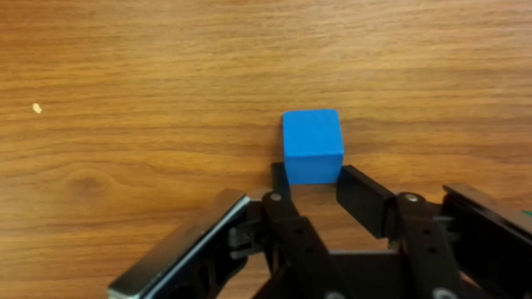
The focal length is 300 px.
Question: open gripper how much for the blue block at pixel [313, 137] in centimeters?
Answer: 3.0

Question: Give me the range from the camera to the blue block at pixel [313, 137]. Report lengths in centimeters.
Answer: 15.5

